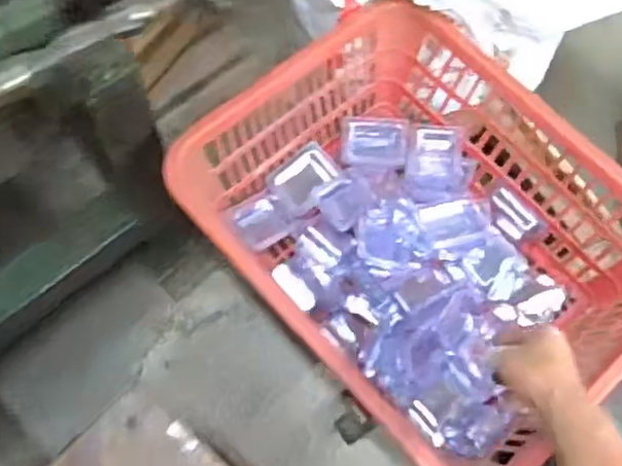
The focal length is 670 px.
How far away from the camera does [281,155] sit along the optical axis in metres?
0.838

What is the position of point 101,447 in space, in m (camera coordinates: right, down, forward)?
(-0.155, 0.160, 0.502)

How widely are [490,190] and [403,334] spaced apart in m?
0.235

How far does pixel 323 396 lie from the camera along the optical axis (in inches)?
37.14

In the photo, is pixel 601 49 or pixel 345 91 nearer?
pixel 345 91

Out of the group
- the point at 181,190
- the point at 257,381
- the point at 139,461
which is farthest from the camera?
the point at 257,381

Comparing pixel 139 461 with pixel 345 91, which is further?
pixel 345 91

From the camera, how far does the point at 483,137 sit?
84.7 centimetres

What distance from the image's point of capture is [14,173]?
117.3 centimetres

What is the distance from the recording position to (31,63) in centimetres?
51.2

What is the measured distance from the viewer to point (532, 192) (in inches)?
33.52

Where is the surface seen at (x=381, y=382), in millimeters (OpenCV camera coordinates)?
(76, 160, 722)

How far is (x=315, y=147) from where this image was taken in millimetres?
870

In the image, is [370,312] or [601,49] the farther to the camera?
[601,49]

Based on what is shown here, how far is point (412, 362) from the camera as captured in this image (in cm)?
76.3

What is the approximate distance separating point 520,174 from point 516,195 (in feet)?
0.093

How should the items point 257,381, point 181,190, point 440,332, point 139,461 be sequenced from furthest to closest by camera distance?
1. point 257,381
2. point 440,332
3. point 181,190
4. point 139,461

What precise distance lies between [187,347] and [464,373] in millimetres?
449

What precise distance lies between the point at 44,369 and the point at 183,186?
469mm

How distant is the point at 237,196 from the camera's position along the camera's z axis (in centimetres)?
81.9

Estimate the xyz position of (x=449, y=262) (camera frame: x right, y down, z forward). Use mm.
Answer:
(170, 36, 822)

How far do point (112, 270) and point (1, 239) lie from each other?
30.0 centimetres

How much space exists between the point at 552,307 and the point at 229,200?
40.5cm
